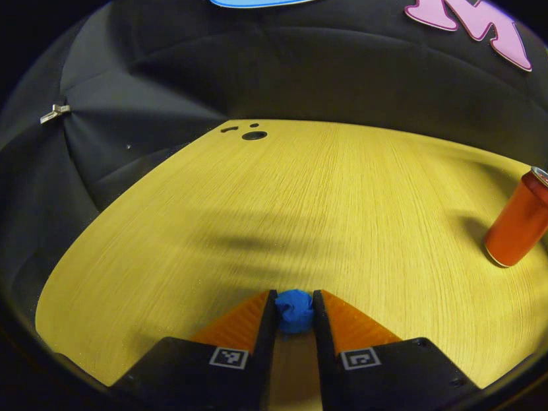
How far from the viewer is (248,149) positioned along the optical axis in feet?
1.209

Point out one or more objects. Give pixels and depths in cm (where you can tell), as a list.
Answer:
- wooden desktop [330, 206]: 22.5 cm
- crumpled paper [295, 311]: 11.4 cm
- pop can [523, 218]

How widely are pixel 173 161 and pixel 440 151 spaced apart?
1.811 feet

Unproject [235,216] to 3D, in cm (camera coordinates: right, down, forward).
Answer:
(-4.2, 1.3, 22.3)

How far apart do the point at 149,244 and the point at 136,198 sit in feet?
0.395

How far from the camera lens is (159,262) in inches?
6.89

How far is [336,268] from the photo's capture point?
0.528ft

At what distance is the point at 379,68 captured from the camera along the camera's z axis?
292mm

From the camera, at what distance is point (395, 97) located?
33.2 cm

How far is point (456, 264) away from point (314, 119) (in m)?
0.447

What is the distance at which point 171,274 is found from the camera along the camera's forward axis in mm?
164

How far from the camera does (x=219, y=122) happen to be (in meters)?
0.538

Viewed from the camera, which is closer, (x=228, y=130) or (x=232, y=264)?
(x=232, y=264)

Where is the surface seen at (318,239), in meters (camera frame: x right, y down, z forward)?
(0.040, 0.035, 0.189)

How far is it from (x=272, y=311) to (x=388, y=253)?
0.121 meters

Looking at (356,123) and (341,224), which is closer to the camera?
(341,224)

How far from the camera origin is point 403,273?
14.6 centimetres

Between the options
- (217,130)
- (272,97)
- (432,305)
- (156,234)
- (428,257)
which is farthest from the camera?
(217,130)
